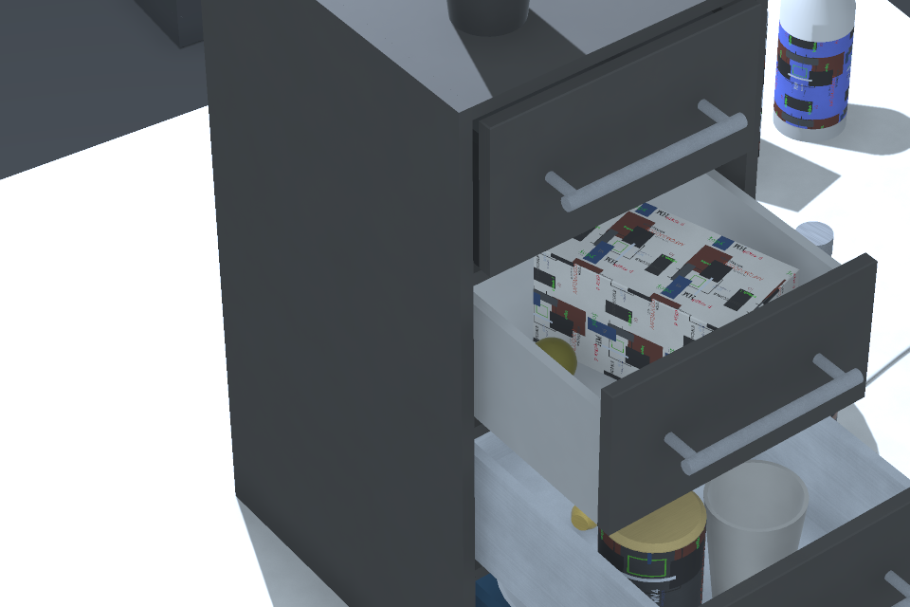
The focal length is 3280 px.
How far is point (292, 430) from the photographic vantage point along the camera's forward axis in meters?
2.500

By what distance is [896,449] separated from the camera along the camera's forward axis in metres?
2.679

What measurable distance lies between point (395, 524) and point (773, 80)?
0.827 meters

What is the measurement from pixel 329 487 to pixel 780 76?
0.713m

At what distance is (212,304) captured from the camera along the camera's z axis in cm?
282.7

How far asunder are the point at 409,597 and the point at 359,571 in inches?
2.74

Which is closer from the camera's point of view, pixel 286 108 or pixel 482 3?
pixel 482 3

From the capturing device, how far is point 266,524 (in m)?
2.614

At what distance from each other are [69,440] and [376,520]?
366 millimetres

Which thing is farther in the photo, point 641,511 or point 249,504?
point 249,504

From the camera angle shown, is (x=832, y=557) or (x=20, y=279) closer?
(x=832, y=557)

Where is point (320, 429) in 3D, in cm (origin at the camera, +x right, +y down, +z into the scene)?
(-10.0, 9.4, 245.7)

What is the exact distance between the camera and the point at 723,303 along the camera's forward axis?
2.234 meters

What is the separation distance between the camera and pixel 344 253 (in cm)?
230.7

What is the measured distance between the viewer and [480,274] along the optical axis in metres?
2.192

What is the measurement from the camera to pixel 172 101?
451.5 centimetres

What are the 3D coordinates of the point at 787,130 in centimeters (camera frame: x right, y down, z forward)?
(30.4, -15.8, 299.9)
